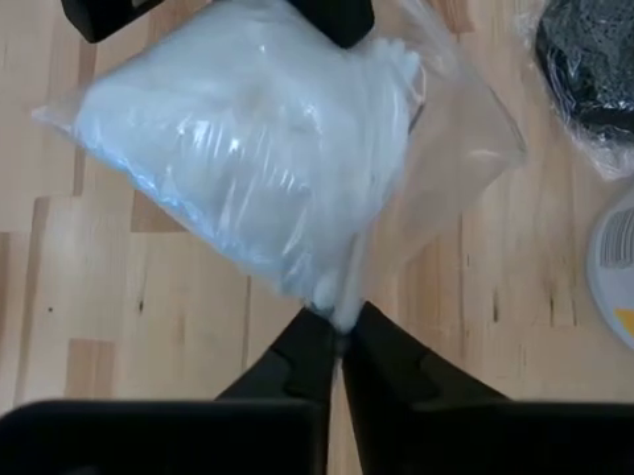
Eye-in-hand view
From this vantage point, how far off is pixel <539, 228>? 23 cm
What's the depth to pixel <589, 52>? 22 cm
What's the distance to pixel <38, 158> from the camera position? 31 cm
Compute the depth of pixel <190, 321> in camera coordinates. 27 cm
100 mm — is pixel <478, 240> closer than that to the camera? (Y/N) N
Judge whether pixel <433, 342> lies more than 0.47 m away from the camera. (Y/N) N
